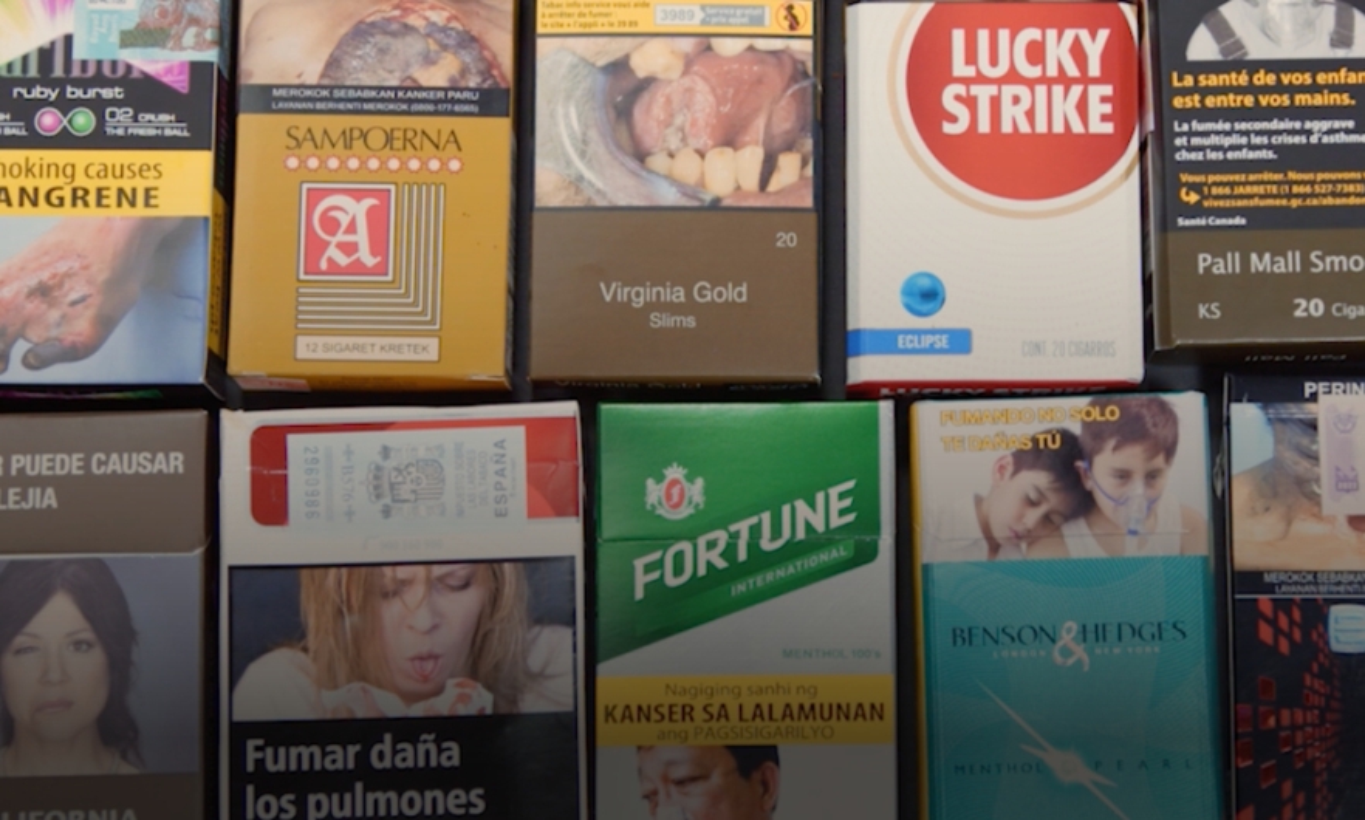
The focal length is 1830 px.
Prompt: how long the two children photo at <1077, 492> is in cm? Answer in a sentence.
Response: I'd put the two children photo at <1077, 492> at 5.3 cm.

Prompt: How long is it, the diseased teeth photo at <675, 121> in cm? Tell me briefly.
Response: Best guess, 5.1 cm.

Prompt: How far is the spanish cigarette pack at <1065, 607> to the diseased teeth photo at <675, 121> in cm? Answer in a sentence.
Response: I get 11.5 cm.

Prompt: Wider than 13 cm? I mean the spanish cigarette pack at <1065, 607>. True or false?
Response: False.

